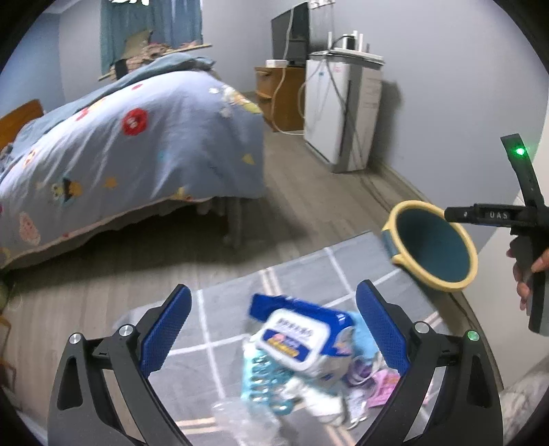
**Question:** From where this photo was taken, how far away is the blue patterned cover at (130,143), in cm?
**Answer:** The depth is 42.7 centimetres.

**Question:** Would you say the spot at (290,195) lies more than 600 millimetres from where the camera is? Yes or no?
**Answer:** Yes

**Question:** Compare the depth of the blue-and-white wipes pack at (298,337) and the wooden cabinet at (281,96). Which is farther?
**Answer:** The wooden cabinet is the farther one.

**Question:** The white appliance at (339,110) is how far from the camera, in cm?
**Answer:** Looks like 81.2 centimetres.

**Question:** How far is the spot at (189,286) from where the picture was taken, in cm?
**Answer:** The depth is 58.8 centimetres.

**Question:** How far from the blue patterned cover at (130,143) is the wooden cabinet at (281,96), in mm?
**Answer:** My estimate is 1153 millimetres.

